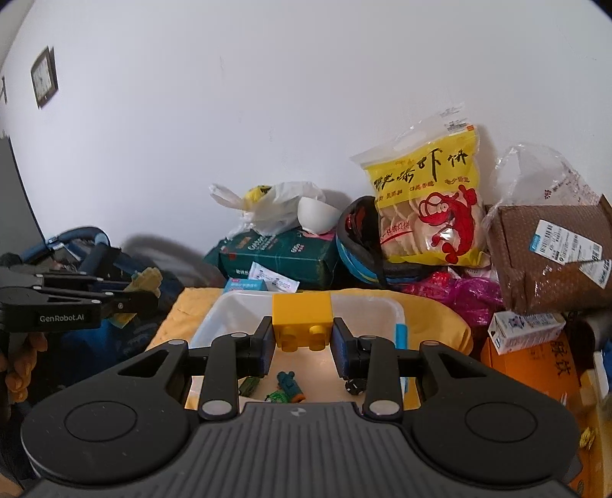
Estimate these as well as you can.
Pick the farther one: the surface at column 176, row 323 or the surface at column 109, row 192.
surface at column 109, row 192
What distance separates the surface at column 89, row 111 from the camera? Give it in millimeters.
760
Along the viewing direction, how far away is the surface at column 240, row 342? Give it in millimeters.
96
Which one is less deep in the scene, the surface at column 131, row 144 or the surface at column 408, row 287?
surface at column 408, row 287
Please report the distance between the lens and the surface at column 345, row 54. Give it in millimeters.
478
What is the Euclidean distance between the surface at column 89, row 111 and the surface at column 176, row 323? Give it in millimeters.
924
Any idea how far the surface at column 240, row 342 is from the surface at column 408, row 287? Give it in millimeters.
475
